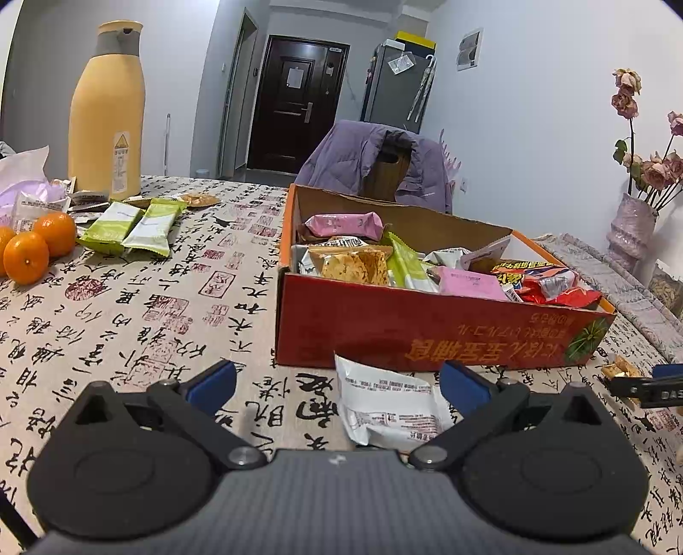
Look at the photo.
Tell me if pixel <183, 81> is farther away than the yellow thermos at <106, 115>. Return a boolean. true
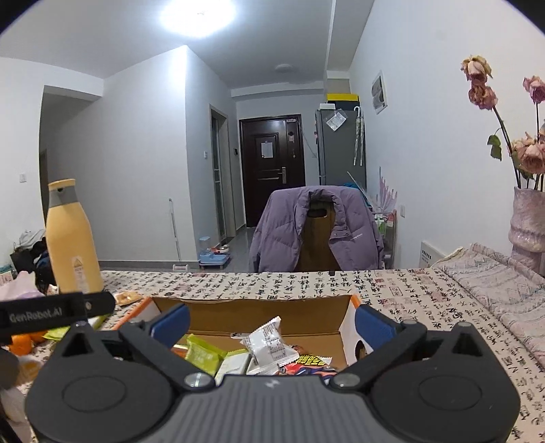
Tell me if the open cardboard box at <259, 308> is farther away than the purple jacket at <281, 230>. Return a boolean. false
